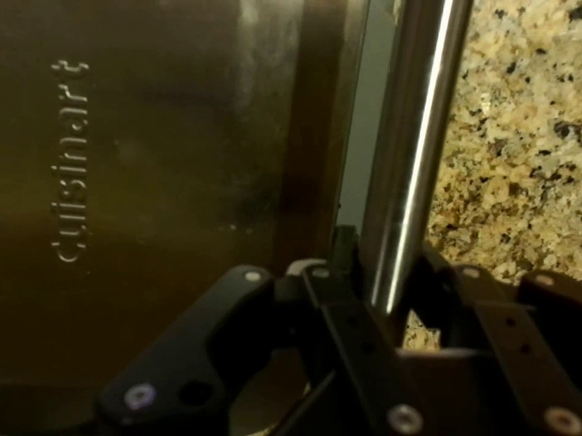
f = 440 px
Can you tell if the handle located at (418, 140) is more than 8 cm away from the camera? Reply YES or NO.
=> YES
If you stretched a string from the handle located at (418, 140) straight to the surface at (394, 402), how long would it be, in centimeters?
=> Roughly 7.5 cm in a straight line.
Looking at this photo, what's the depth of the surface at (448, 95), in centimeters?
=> It's 12.2 cm away.
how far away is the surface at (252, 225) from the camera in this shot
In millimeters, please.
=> I'd estimate 189 mm.
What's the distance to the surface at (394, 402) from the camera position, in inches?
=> Roughly 2.8 in from the viewpoint.
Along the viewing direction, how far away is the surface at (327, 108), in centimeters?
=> It's about 18.8 cm away.
